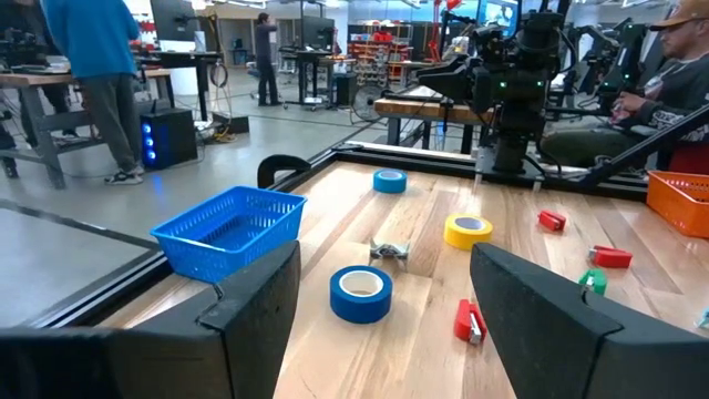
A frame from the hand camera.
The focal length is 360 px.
<question>What's the depth of the blue roll at (361, 294) in this frame? Use a full sentence.</question>
<answer>The blue roll at (361, 294) has a depth from the camera of 35.8 cm.</answer>
<question>What's the depth of pixel (91, 300) in this frame? Use a full sentence.</question>
<answer>Pixel (91, 300) has a depth from the camera of 33.0 cm.</answer>
<question>What's the depth of pixel (174, 246) in this frame? Use a full sentence.</question>
<answer>Pixel (174, 246) has a depth from the camera of 38.0 cm.</answer>
<question>What's the depth of pixel (574, 307) in this frame? Use a full sentence.</question>
<answer>Pixel (574, 307) has a depth from the camera of 6.7 cm.</answer>
